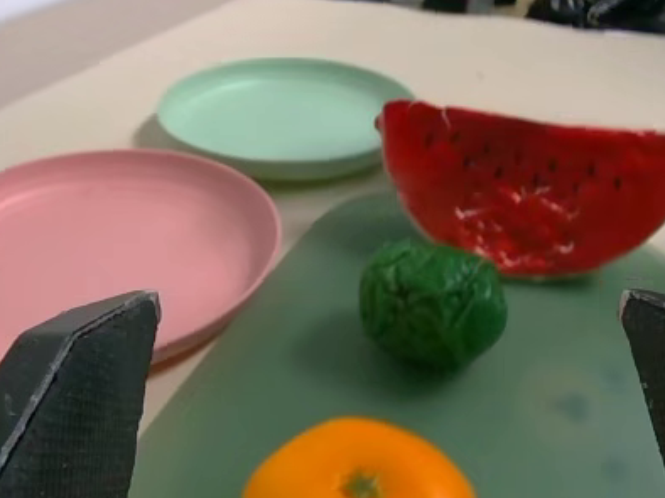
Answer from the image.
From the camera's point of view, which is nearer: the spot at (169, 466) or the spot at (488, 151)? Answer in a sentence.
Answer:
For the spot at (169, 466) versus the spot at (488, 151), closer to the camera is the spot at (169, 466).
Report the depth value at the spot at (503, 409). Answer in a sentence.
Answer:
The camera sees the spot at (503, 409) at a depth of 26.7 centimeters.
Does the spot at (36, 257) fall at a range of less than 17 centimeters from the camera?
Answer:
no
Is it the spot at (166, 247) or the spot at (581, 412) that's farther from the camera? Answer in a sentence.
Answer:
Given the spot at (166, 247) and the spot at (581, 412), the farther one from the lens is the spot at (166, 247).
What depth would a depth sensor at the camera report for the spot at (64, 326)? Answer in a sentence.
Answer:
The estimated depth of the spot at (64, 326) from the camera is 7.7 centimeters.
